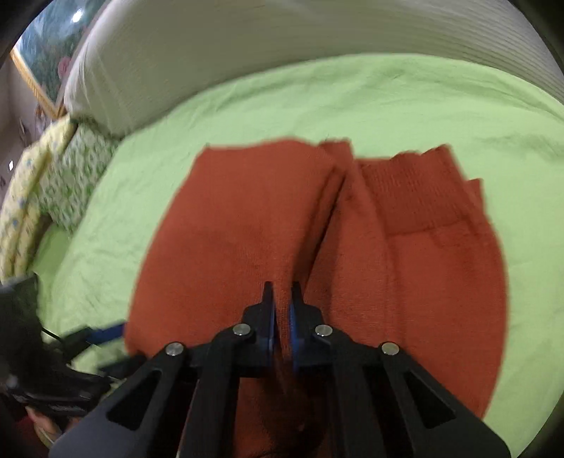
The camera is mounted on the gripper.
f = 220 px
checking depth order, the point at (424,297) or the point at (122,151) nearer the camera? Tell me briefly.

Going with the point at (424,297).

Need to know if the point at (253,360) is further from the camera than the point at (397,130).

No

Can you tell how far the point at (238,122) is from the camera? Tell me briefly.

Roughly 9.3 inches.

